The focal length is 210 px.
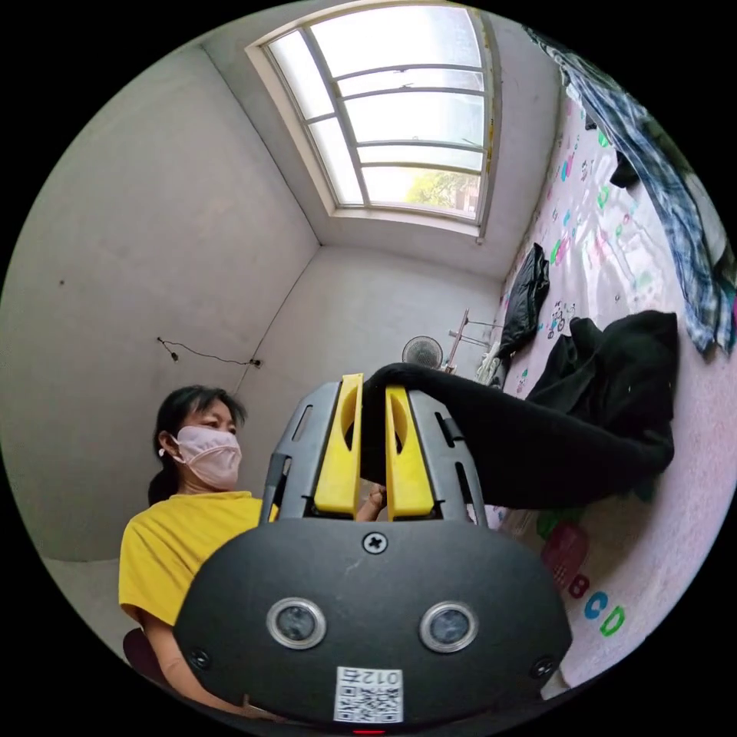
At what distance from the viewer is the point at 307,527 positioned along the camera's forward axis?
0.05 metres

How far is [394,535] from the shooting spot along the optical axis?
0.04 m

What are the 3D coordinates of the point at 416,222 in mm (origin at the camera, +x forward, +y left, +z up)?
(2205, -571, 1870)

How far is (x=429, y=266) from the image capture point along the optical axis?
272.2 cm

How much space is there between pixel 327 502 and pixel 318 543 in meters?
0.02

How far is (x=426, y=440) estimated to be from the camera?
7.9 centimetres

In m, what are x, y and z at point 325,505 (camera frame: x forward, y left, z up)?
(0.058, 0.014, -0.040)

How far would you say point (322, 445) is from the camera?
0.247 ft

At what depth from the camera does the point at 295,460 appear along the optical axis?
70 mm

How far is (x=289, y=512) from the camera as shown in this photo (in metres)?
0.05

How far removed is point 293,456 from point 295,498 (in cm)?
1.6

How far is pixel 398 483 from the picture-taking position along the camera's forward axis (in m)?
0.07

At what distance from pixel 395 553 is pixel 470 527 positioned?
0.02 meters

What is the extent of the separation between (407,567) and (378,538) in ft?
0.03

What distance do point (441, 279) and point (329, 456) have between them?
3.06 m

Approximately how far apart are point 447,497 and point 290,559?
0.05m

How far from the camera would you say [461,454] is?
73mm

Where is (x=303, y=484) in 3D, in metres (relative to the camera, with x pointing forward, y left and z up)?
(0.062, 0.021, -0.035)
